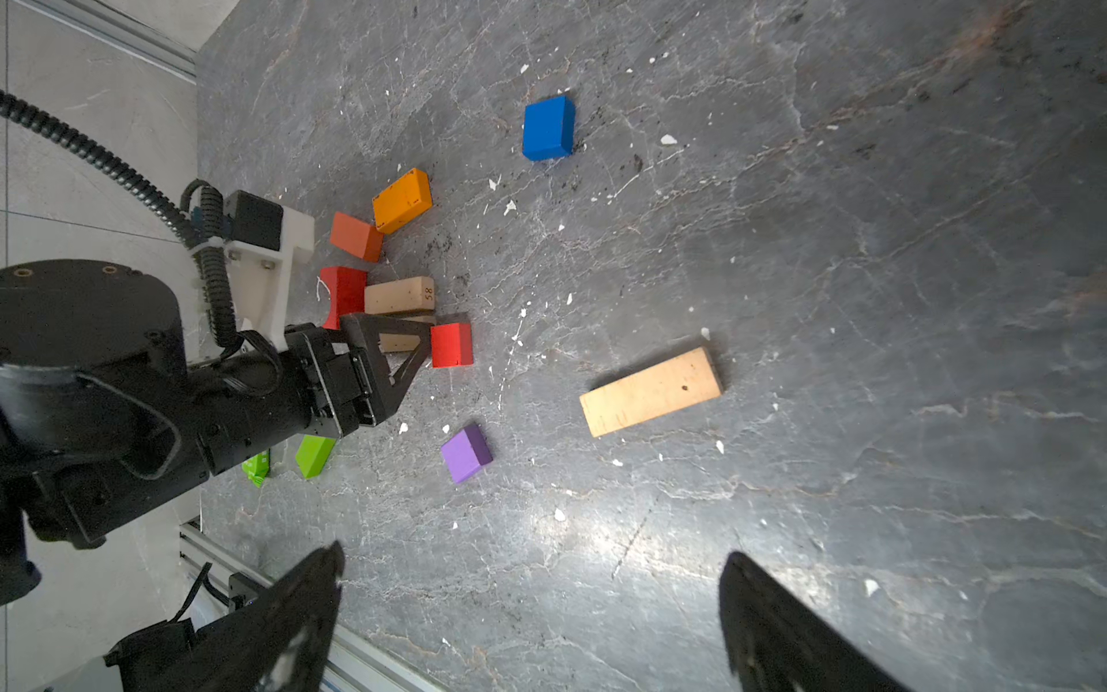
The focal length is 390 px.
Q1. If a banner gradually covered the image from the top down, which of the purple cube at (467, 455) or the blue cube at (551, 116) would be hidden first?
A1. the blue cube

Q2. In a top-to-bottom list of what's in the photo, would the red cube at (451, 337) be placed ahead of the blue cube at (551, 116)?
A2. no

